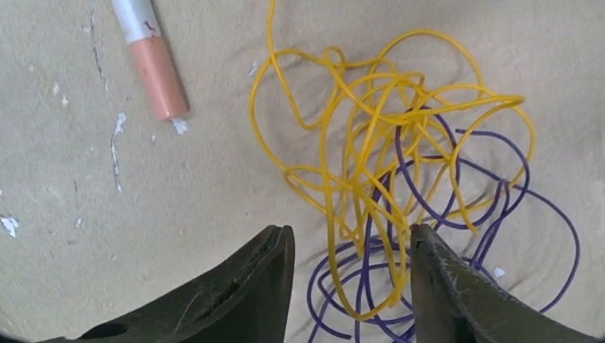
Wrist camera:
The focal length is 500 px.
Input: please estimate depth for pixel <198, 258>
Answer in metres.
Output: 0.217
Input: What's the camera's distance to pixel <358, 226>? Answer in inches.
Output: 8.8
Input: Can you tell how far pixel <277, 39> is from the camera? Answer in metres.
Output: 0.208
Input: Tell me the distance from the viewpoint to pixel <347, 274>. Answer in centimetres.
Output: 22.7
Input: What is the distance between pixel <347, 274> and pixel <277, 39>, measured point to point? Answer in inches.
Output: 4.2
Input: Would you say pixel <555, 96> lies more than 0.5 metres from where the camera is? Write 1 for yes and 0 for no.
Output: 0
